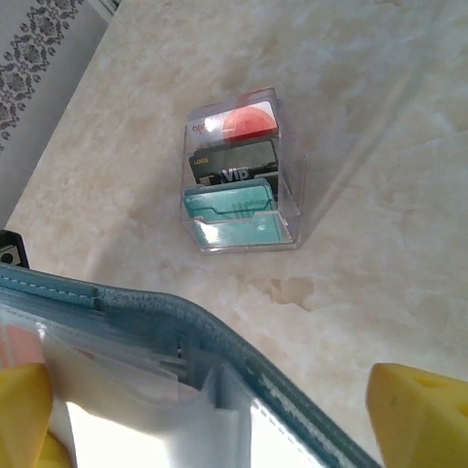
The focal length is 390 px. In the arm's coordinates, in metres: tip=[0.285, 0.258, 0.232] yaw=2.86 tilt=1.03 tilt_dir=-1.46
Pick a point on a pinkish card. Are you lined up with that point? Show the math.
Pinkish card: pixel (13, 343)
Spot straight below the gripper: (211, 382)
Error right in the image ≈ -0.043 m
Error up in the image ≈ 0.009 m
Image right, in the arm's axes = (cos(yaw), sin(yaw)) = (cos(2.86), sin(2.86)) = (-0.961, 0.278)
Image up, in the arm's axes = (-sin(yaw), cos(yaw)) = (-0.278, -0.961)
Move = error right · image right + error up · image up = -0.043 · (-0.961, 0.278) + 0.009 · (-0.278, -0.961) = (0.039, -0.021) m
New position = tip + move = (0.285, 0.258) + (0.039, -0.021) = (0.324, 0.237) m
Length of the move = √(0.039² + (-0.021)²) = 0.044 m
Lined up (within 0.02 m)? 0.044 ≥ 0.02, so no
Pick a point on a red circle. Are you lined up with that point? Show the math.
Red circle: pixel (238, 122)
Spot straight below the gripper: (211, 382)
Error right in the image ≈ -0.061 m (measured in the arm's xy plane; from this camera angle, the point appears right of the landing spot)
Error up in the image ≈ 0.232 m
Image right, in the arm's axes = (cos(yaw), sin(yaw)) = (cos(2.86), sin(2.86)) = (-0.961, 0.278)
Image up, in the arm's axes = (-sin(yaw), cos(yaw)) = (-0.278, -0.961)
Move = error right · image right + error up · image up = -0.061 · (-0.961, 0.278) + 0.232 · (-0.278, -0.961) = (-0.006, -0.240) m
New position = tip + move = (0.285, 0.258) + (-0.006, -0.240) = (0.279, 0.018) m
Length of the move = √((-0.006)² + (-0.240)²) = 0.240 m
Lined up (within 0.02 m)? 0.240 ≥ 0.02, so no
